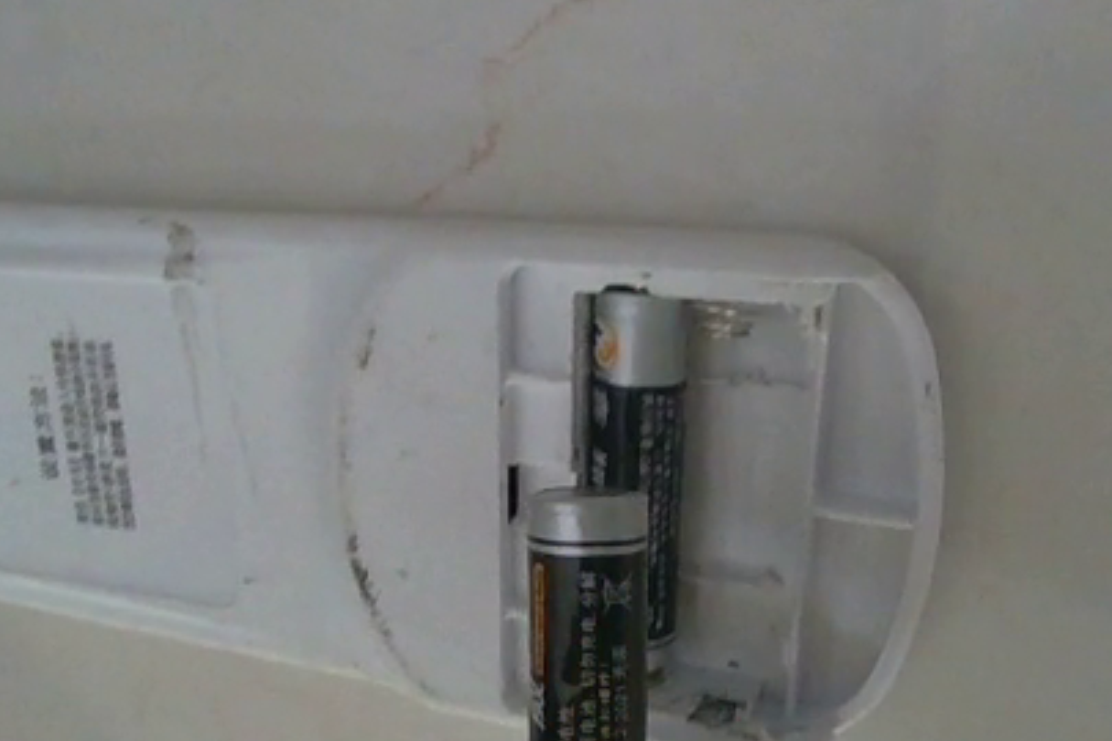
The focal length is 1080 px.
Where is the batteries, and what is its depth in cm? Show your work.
Pixel: (638, 393)
Endpoints: (583, 467), (682, 470)
Span in pixels = √((682 − 583)² + (470 − 467)²) = 99 px
True span ≈ 1.0 cm
Distance = focal length × true span ÷ span in pixels = 1080 × 1.0 ÷ 99 = 10.9 cm
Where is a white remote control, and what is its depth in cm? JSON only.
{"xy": [229, 434], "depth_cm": 12.4}
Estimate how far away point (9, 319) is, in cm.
13.2
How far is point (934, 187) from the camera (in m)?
0.107
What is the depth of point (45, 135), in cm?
14.2
